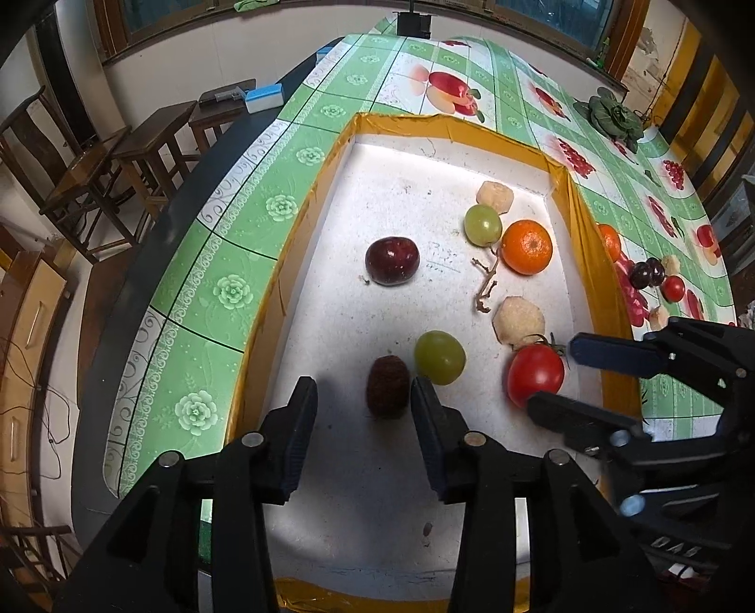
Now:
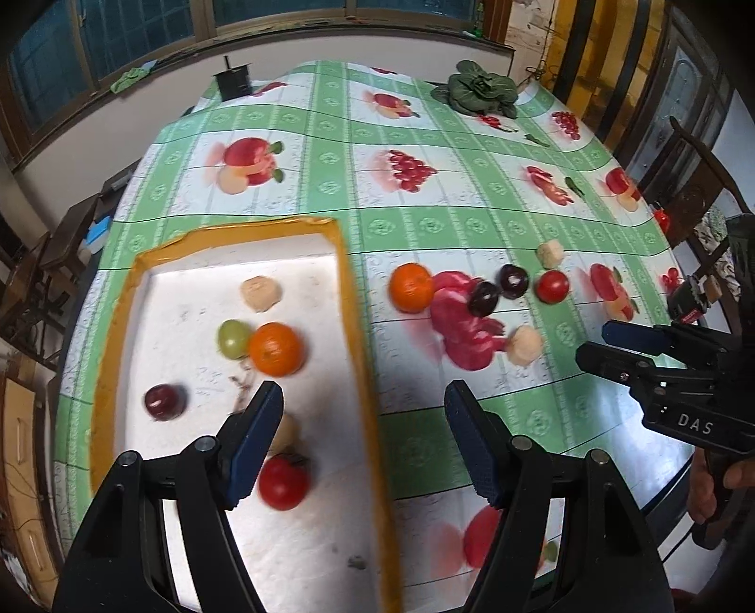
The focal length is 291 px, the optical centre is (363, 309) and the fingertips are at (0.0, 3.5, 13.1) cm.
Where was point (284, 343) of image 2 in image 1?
[545, 244]
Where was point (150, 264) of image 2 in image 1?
[367, 129]
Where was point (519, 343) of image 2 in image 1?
[660, 316]
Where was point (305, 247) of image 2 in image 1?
[527, 179]
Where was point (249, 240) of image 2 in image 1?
[488, 149]
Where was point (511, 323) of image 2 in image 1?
[650, 303]
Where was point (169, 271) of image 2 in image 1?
[382, 145]
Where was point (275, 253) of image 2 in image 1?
[500, 173]
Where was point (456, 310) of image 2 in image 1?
[622, 277]
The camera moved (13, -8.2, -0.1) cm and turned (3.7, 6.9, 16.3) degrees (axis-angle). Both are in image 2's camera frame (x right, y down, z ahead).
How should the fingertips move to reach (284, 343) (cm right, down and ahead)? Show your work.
Same point in image 1: (545, 244)
Lens distortion: too large to triangulate
Depth by eye: about 17.2 cm
Right of the camera: about -4.8 cm
Down from the camera: about 2.1 cm
Offset = (right, down, depth) - fingertips = (-4.8, 2.1, 17.2) - (0.0, 3.5, 13.1) = (-4.8, -1.4, 4.1) cm
Between the fingers? no
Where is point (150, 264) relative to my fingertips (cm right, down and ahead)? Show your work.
Same point in image 1: (367, 129)
Lens distortion: too large to triangulate
Depth by eye: about 20.8 cm
Right of the camera: about -19.0 cm
Down from the camera: about -4.0 cm
Offset = (right, down, depth) - fingertips = (-19.0, -4.0, 20.8) - (0.0, 3.5, 13.1) = (-19.0, -7.5, 7.7) cm
Between the fingers? no
